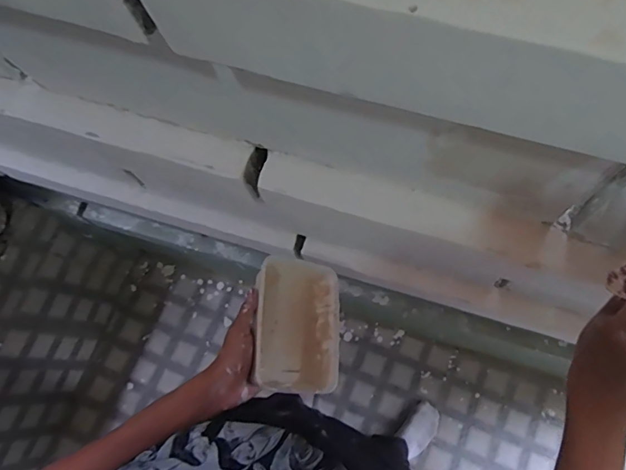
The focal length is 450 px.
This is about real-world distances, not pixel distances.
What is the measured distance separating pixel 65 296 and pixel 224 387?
1.03 meters

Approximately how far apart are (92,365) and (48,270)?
1.302 ft

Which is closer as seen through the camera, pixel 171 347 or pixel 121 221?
pixel 121 221

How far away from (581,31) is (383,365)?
4.619 feet

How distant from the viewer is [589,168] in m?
0.32

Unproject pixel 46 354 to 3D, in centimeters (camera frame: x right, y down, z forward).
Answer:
(-73.0, 33.5, 135.6)

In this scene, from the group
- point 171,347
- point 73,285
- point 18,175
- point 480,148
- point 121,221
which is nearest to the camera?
point 480,148

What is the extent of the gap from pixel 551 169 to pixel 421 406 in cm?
122.7

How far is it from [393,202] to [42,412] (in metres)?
1.34

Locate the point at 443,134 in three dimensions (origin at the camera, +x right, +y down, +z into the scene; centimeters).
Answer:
(10.8, -8.3, 35.8)

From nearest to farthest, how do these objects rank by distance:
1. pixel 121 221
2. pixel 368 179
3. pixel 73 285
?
pixel 368 179, pixel 121 221, pixel 73 285

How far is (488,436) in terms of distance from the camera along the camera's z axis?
138.6cm

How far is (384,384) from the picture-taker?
57.79 inches

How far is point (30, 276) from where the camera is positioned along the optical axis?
125.0cm

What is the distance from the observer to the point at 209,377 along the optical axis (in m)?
0.53

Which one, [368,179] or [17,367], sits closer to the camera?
[368,179]

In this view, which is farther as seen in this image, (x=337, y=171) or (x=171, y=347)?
(x=171, y=347)

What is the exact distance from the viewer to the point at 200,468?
1.408ft

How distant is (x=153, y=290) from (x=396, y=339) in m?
0.85

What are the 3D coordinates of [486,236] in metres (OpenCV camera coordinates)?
(0.179, 0.001, 0.438)

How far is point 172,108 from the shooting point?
51.0 centimetres

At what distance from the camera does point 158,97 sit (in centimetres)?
50.0

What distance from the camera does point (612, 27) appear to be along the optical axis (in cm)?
18.6
